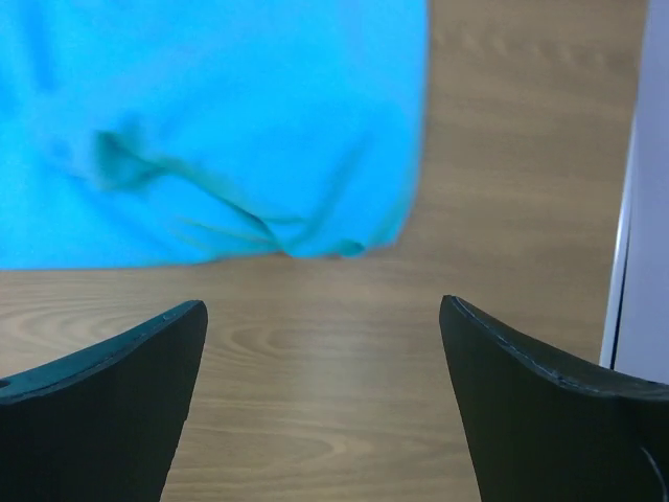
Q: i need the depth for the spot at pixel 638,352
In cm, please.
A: 30.8 cm.
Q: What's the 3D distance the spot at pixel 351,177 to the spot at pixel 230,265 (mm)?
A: Roughly 100 mm in a straight line.
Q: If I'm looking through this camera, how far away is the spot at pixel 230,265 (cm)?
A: 26.7 cm.
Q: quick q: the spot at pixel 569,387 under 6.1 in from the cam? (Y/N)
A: Y.
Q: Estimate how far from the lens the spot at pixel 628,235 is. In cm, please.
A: Estimated at 30.7 cm.
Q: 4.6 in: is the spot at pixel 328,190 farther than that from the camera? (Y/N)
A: Y.
